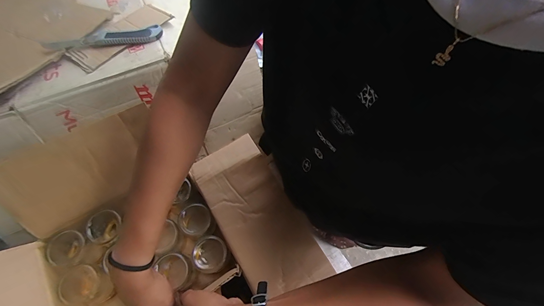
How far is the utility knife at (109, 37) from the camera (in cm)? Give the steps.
Opposite edges: (42, 46), (163, 32)
Real size across the line of sight ≈ 23.5 cm
Size in pixels = √((163 - 42)² + (46 - 32)²) = 122 px
Focal length ≈ 260 px
Depth = focal length · real size / size in pixels = 260 · 23.5 / 122 = 50.1 cm
